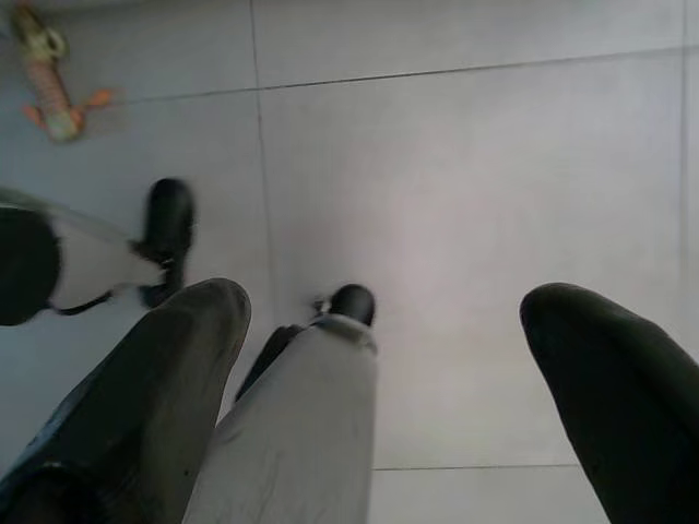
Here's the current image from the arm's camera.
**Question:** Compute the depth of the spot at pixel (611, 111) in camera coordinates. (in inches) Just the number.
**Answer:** 22.2

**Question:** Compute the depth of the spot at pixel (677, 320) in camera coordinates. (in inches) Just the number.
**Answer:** 22.9

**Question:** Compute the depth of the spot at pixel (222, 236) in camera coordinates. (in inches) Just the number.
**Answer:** 24.4

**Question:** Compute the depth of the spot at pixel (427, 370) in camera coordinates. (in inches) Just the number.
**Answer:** 24.1

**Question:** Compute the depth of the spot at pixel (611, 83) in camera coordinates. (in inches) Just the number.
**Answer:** 22.1

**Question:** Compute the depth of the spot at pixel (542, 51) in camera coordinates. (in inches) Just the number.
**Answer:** 22.1

